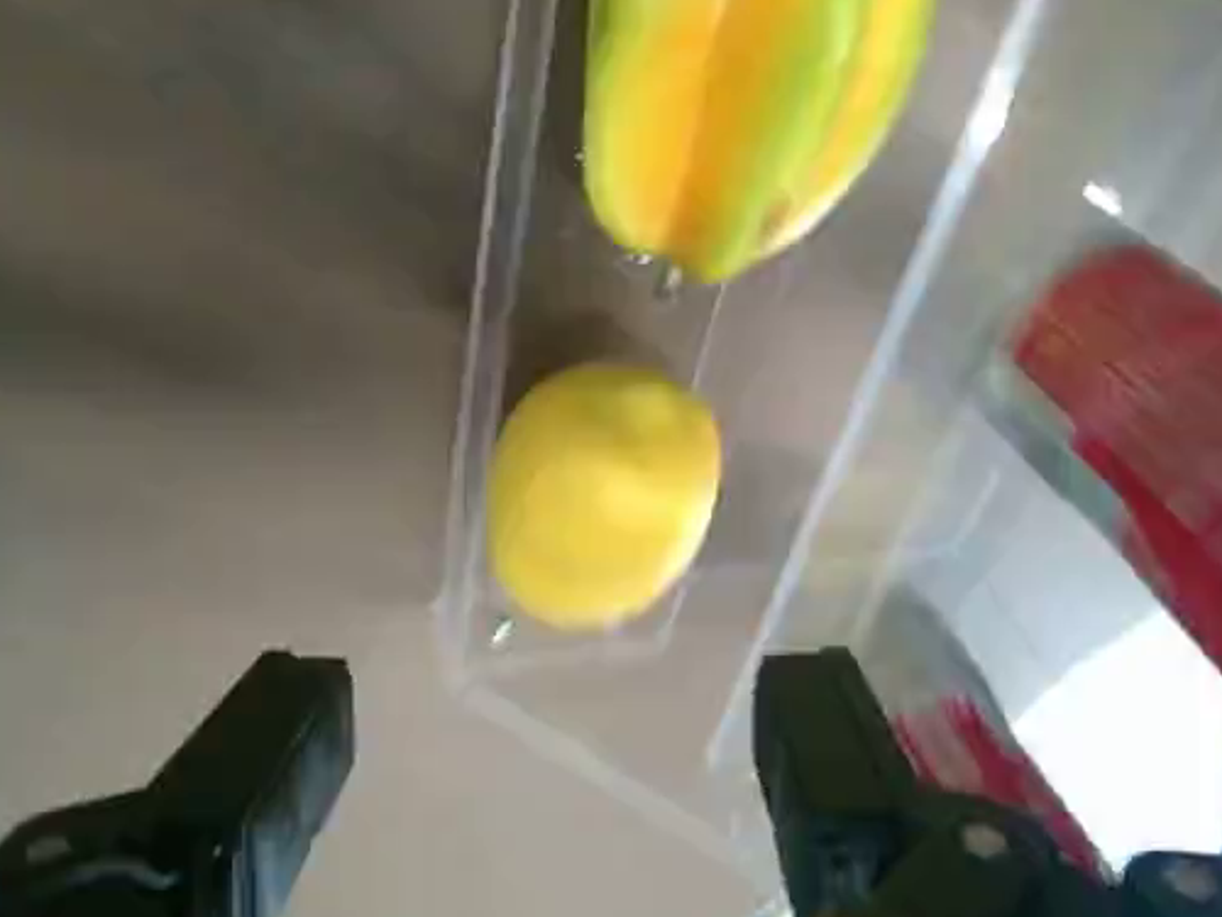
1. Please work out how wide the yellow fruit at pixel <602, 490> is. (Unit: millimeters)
65
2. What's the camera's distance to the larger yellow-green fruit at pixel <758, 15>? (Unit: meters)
0.174
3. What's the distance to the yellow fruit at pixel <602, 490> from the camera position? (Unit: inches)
9.7
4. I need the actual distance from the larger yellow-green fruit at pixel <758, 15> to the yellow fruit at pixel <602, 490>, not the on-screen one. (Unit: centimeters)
12.5
